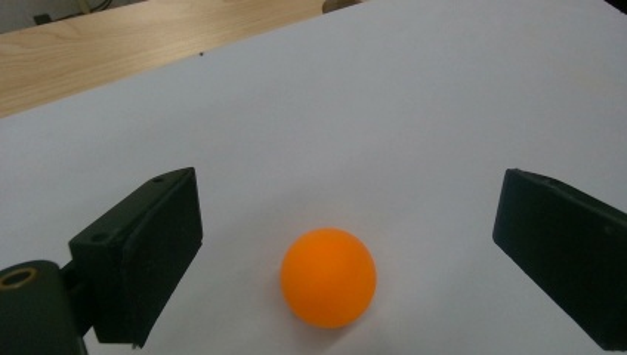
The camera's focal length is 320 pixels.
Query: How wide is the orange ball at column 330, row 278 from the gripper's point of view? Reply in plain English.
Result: The width across the orange ball at column 330, row 278 works out to 3.9 centimetres.
